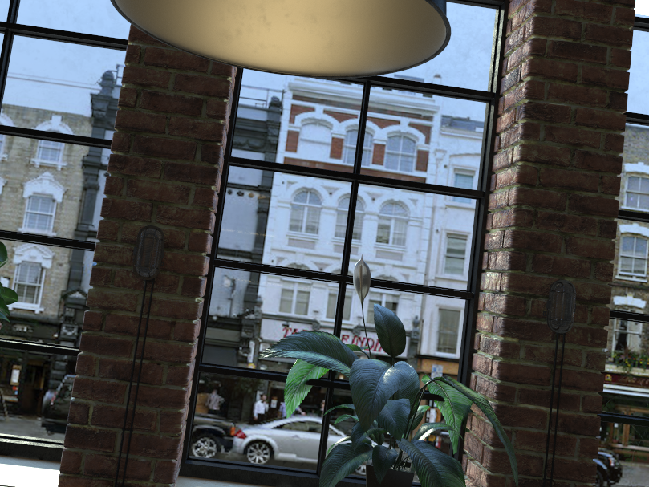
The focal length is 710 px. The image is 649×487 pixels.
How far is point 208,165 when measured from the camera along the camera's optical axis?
206cm

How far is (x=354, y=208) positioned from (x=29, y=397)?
121 cm

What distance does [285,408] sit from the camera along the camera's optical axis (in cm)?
233

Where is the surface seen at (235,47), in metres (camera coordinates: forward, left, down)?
(1.32, 0.17, -0.37)

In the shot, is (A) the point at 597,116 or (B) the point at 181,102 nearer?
(B) the point at 181,102

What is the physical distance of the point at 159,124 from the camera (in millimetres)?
2033

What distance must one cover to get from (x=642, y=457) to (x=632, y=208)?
84 cm

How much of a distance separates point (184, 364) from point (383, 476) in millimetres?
626

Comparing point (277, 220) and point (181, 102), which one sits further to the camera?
point (277, 220)

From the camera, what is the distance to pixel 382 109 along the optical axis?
241cm

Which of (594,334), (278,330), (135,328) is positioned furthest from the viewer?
(278,330)

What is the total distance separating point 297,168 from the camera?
91.9 inches

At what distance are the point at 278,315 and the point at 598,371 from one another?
38.9 inches

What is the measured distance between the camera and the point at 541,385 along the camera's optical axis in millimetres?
2134

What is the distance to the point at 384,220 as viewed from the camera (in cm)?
239

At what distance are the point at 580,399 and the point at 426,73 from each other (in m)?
1.15

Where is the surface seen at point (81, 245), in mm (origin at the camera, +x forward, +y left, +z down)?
(2244, 783, 8)

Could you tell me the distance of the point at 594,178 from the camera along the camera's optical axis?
2176mm

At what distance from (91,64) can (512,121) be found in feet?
4.57

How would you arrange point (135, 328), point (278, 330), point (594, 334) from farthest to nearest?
point (278, 330), point (594, 334), point (135, 328)

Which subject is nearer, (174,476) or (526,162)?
(174,476)

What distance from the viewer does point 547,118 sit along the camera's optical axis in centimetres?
217

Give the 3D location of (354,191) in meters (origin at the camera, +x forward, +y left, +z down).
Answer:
(2.36, -0.10, -0.17)
